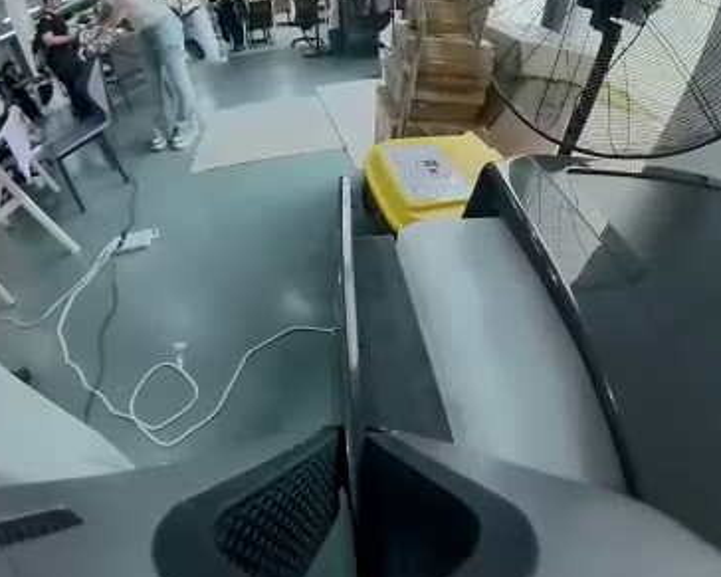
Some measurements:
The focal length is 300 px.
is the point at <248, 34> closer than 20 feet to the camera
Answer in JSON.
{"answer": true}
is the point at <187, 201> closer than 3 feet to the camera
Answer in JSON.
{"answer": false}
is the point at <230, 209> closer than 11 feet to the camera
Answer in JSON.
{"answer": true}
is the point at <90, 264> closer than 7.7 feet to the camera
Answer in JSON.
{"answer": true}
is the point at <131, 155> closer than 4 feet to the camera
Answer in JSON.
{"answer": false}
